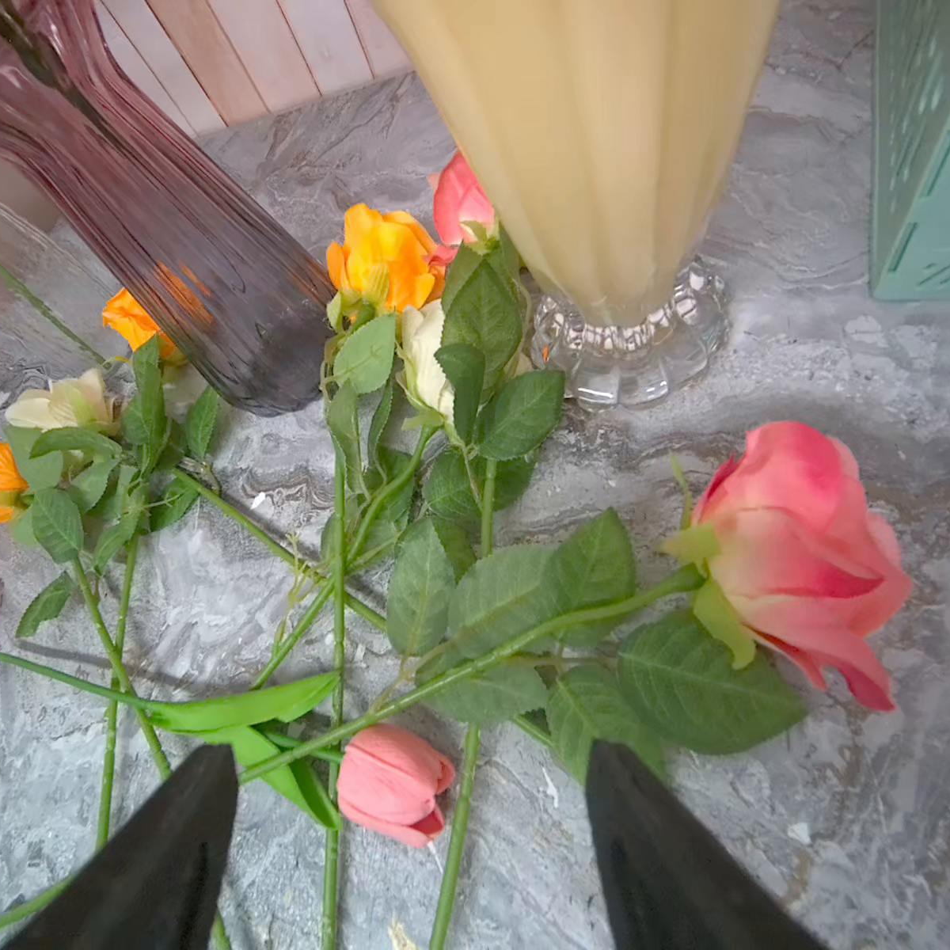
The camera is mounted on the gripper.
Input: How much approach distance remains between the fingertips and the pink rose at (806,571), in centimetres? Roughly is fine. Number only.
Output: 7
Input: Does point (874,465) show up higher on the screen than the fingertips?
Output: Yes
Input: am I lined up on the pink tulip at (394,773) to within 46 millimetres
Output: No
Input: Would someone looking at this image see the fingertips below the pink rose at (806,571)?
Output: Yes
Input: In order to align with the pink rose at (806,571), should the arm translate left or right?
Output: right
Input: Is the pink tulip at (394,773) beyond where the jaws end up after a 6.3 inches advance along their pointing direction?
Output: No
